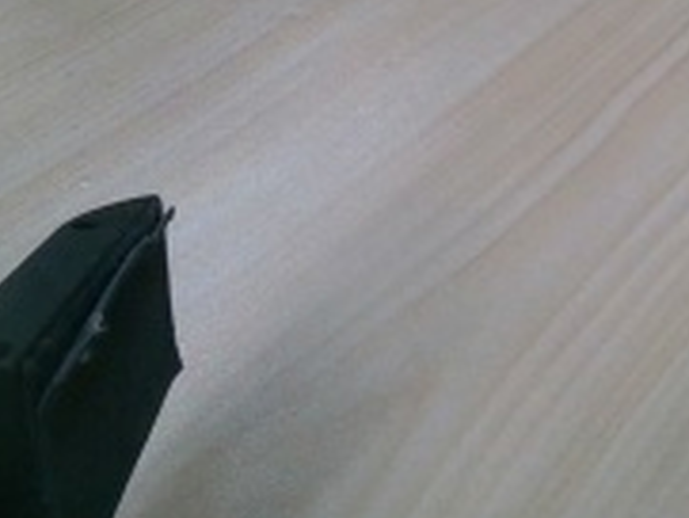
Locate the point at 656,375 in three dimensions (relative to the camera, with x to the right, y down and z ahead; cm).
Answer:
(6.0, 2.2, 15.9)

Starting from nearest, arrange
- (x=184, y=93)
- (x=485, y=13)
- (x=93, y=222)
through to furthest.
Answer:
(x=93, y=222)
(x=184, y=93)
(x=485, y=13)

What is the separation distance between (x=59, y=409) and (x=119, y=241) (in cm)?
2.1

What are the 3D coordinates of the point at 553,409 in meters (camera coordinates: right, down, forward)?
(0.039, 0.027, 0.153)

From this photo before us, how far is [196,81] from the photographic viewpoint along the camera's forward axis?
16.7cm

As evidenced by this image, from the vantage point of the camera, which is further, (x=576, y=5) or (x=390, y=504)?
(x=576, y=5)

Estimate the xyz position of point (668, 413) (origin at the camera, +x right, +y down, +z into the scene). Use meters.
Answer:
(0.061, 0.029, 0.157)

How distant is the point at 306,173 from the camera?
0.163 metres

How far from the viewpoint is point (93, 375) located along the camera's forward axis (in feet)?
0.260

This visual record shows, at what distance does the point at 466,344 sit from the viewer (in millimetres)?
155

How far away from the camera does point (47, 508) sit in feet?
0.232

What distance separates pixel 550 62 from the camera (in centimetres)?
18.6

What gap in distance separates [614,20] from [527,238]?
0.067 meters

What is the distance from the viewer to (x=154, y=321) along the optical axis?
0.311 ft

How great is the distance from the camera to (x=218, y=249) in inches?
6.06

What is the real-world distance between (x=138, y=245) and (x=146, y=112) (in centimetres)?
8.0

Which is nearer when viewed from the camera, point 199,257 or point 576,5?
point 199,257

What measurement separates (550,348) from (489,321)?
1.3 cm

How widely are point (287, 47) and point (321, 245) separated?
46 millimetres

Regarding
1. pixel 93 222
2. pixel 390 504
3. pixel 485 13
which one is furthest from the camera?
pixel 485 13

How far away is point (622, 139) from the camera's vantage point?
0.181 metres

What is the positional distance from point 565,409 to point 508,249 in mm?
33

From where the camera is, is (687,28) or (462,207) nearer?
(462,207)
